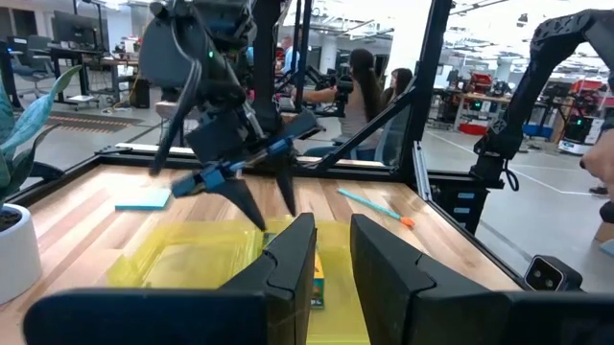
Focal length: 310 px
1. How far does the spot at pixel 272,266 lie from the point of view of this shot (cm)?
6.7
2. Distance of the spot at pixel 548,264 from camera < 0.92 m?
yes
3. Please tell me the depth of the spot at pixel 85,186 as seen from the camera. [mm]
571
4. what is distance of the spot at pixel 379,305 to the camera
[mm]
76
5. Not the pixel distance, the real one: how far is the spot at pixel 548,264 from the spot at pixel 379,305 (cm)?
42.1
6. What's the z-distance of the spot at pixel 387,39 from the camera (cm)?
417.9
